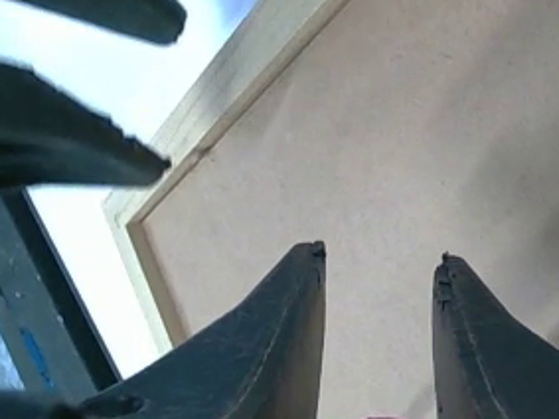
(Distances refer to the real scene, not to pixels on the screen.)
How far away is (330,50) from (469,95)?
46mm

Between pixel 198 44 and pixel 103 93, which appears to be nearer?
pixel 198 44

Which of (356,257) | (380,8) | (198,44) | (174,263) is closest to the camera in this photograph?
(380,8)

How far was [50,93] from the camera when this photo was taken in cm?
17.6

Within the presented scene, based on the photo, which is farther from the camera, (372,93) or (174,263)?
(174,263)

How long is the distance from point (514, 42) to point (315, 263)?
0.060 metres

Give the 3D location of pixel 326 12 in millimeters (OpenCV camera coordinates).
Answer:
(12, -49, 193)

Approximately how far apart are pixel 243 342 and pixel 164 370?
0.012 meters

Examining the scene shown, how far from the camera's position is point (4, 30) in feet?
1.324

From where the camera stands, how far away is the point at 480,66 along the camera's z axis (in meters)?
0.157

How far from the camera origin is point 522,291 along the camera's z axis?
0.162 metres

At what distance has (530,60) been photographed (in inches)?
5.76

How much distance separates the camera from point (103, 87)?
1.063 feet

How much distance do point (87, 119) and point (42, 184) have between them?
32mm

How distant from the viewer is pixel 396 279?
0.195 metres

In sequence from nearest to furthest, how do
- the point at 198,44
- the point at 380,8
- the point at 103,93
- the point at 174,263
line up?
the point at 380,8 < the point at 198,44 < the point at 174,263 < the point at 103,93

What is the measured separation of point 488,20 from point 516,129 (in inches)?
0.90

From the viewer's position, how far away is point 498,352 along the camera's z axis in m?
0.092

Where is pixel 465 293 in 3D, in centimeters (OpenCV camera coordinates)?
(2.8, 1.3, 11.6)

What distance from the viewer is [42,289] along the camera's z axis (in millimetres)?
455

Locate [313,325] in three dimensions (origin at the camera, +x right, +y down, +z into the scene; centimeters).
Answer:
(0.5, 1.5, 10.4)

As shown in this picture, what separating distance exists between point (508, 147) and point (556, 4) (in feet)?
0.103
